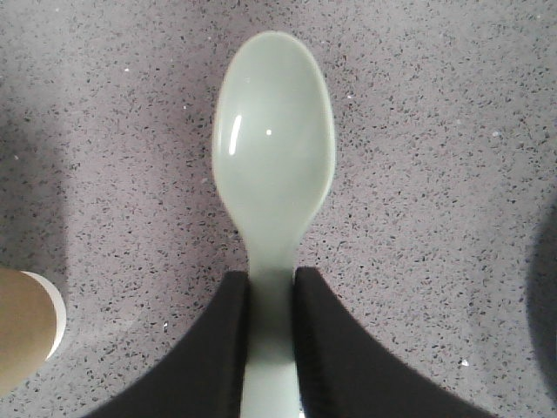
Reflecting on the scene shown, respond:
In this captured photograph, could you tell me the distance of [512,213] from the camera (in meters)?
0.262

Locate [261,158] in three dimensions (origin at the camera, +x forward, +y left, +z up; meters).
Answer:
(0.133, 0.002, 0.010)

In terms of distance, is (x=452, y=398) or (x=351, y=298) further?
(x=351, y=298)

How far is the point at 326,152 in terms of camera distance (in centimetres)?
13.6

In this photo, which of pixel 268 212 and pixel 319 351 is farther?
pixel 268 212

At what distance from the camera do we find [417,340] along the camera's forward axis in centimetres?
25.4

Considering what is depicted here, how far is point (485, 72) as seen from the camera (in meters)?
0.271

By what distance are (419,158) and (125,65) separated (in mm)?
191

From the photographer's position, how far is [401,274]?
0.846 ft

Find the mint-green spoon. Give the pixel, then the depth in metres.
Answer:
[274,160], 0.132 metres

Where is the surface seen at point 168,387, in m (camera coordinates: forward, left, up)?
(0.067, 0.015, -0.030)

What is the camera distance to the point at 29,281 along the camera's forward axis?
23.6 cm

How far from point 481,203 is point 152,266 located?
0.202 metres

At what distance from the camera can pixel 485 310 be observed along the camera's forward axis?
0.839 ft

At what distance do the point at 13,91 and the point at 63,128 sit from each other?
0.041 m

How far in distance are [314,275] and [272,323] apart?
0.054 ft

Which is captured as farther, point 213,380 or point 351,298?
point 351,298

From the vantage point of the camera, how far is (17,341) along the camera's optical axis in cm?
19.9

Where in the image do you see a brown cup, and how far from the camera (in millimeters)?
(26, 326), 208 millimeters
